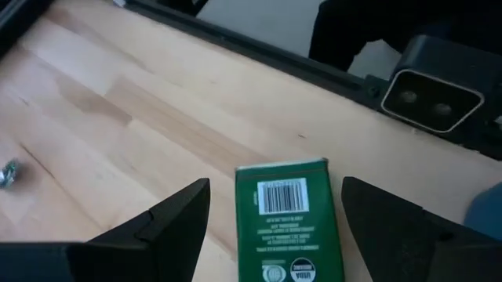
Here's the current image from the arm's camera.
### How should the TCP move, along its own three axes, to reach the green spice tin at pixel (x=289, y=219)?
right 0.4 in, down 1.3 in and forward 0.9 in

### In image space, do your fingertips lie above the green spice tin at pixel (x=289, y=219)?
yes

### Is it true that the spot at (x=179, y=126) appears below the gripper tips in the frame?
no

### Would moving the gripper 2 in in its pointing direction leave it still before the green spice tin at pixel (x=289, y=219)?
no

